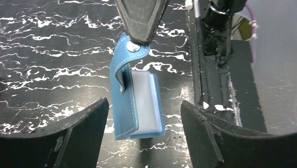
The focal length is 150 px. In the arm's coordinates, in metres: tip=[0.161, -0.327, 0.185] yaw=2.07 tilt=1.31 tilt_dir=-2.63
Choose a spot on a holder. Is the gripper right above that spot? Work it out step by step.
Holder: pixel (123, 105)
Where the gripper would land: (145, 118)
Offset right in the picture: about -0.020 m
Offset up in the picture: about 0.001 m
Picture right, in the arm's axes = (cos(yaw), sin(yaw)) = (cos(2.07), sin(2.07)) = (-0.479, 0.878)
Picture up, in the arm's axes = (-sin(yaw), cos(yaw)) = (-0.878, -0.479)
Move = offset right * picture right + offset up * picture up = -0.020 * (-0.479, 0.878) + 0.001 * (-0.878, -0.479) = (0.009, -0.018) m
Target = tip + move = (0.161, -0.327) + (0.009, -0.018) = (0.170, -0.345) m
Length of the move = sqrt(0.009^2 + (-0.018)^2) = 0.02012 m
Lined up (within 0.02 m)? 0.02012 >= 0.02, so no
